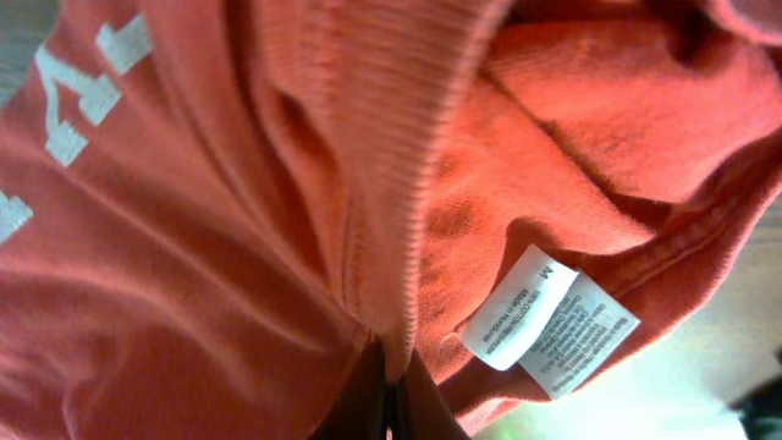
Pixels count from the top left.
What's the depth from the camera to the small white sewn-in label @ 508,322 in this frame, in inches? 4.1 in
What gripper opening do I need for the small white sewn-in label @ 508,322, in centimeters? 1.6 cm
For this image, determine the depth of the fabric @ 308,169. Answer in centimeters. 8.2 cm
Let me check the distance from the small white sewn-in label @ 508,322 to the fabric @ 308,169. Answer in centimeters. 6.6 cm
